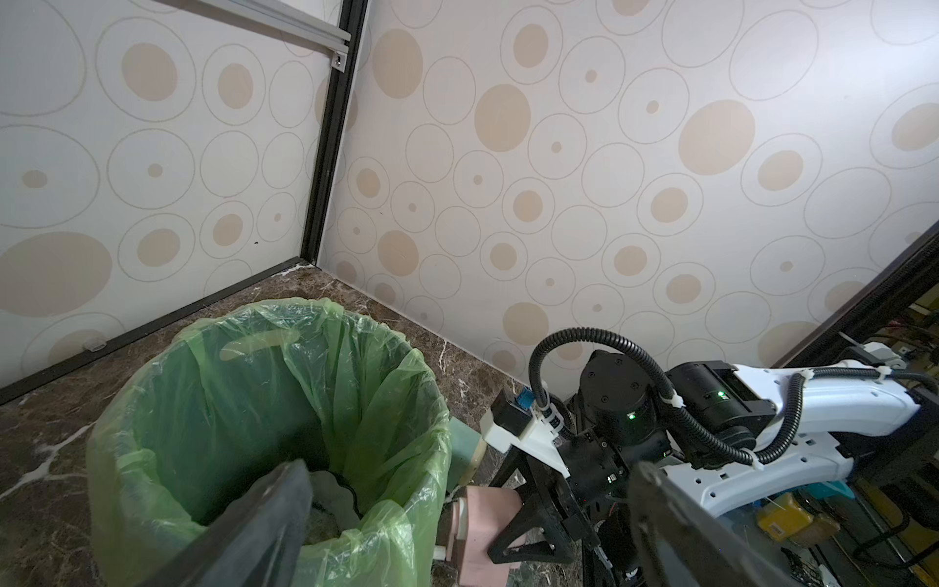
Based on this wrist cam shot, is the green bag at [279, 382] left of where the TCP is now? True or false?
true
how much further does the gripper need to advance to be level with the green bag
[cm]
Roughly 17.7 centimetres.
